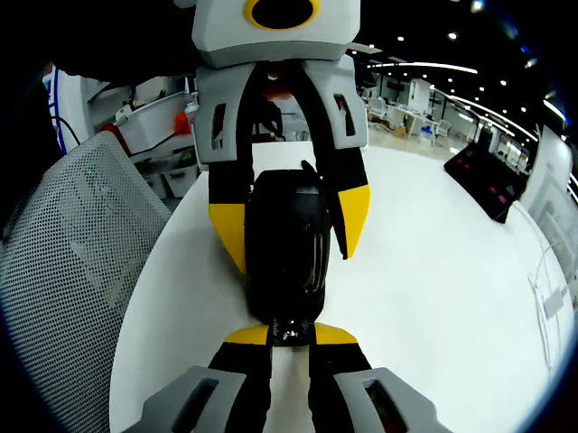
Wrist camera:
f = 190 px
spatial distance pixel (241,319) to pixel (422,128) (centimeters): 494.2
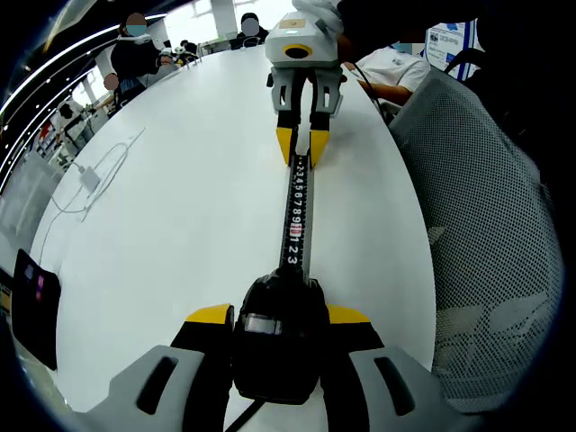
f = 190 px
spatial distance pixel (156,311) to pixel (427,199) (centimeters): 35.5
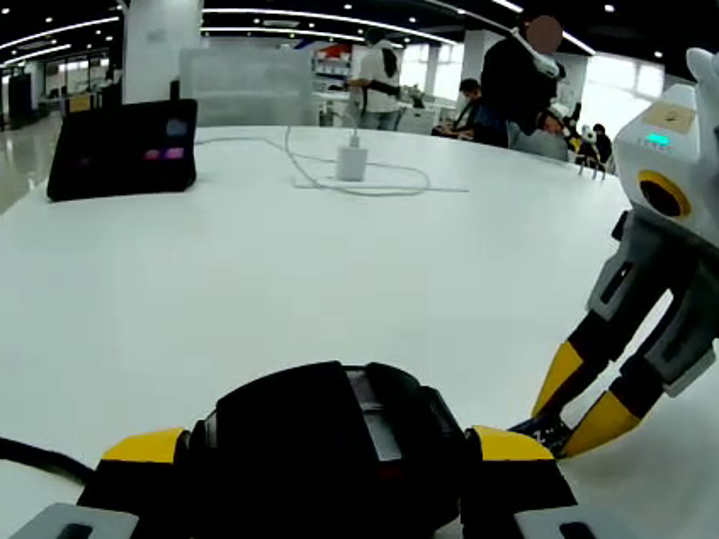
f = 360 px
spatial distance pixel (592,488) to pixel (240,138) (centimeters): 92.2
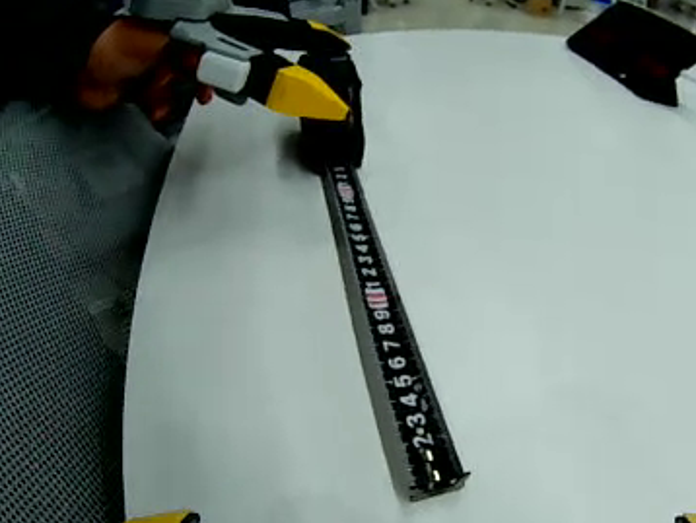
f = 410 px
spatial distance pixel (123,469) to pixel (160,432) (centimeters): 3.1
